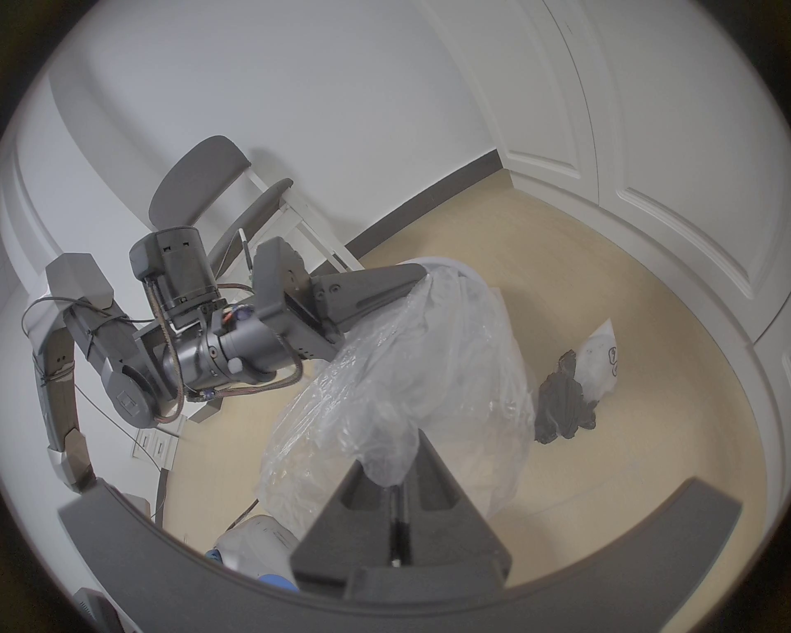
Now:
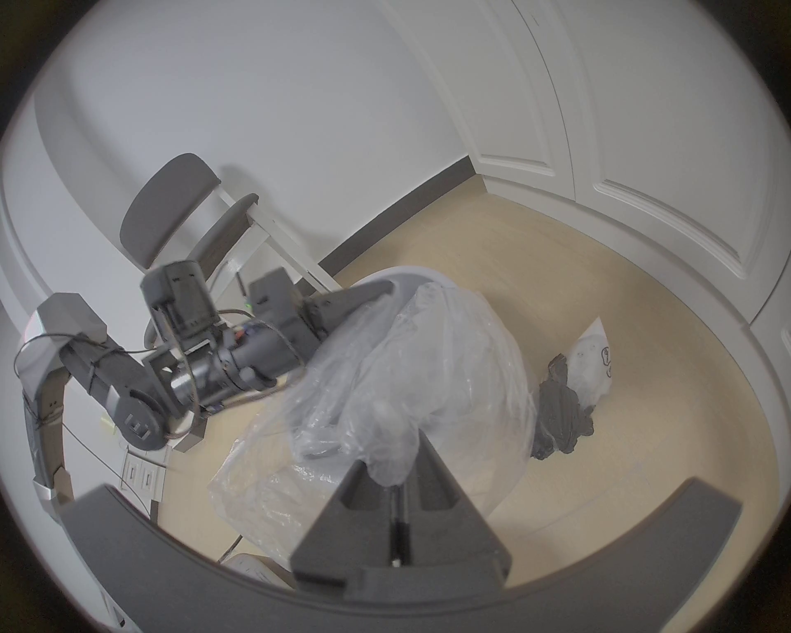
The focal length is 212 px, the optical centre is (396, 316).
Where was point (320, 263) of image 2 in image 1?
[347, 246]
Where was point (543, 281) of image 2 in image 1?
[561, 279]
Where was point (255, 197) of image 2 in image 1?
[289, 182]
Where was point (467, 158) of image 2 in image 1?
[495, 152]
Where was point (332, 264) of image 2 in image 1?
[358, 247]
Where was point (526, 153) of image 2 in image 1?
[554, 153]
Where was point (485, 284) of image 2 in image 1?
[506, 278]
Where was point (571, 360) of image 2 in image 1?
[580, 356]
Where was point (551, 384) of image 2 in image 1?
[559, 376]
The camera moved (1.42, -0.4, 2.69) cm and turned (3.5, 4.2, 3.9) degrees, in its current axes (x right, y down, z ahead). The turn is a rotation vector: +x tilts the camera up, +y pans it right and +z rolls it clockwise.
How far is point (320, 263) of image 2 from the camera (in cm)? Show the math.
Same point in image 1: (347, 246)
Lens distortion: small
With the camera's turn undone = (347, 246) rotated by (-3.5, -4.2, -3.9) degrees = (327, 263)
Disparity in x = 327 − 320 = 7 px, too small to triangulate
Depth ≈ 89.6 cm
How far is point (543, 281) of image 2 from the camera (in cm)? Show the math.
Same point in image 1: (561, 279)
Lens distortion: too large to triangulate
Depth ≈ 38.3 cm
